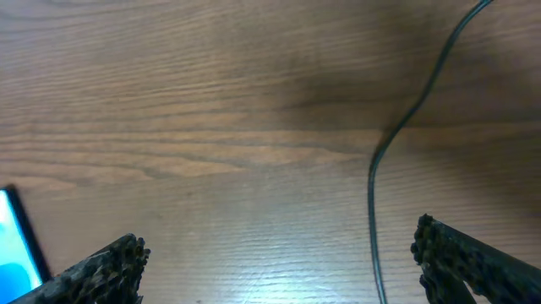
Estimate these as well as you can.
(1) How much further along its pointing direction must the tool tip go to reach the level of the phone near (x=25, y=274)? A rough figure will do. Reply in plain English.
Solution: 5 in from the fingertips.
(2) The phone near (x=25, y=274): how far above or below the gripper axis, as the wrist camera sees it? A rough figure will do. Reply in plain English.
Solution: Roughly 6 in down.
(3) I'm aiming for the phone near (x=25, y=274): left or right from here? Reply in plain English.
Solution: The answer is left.
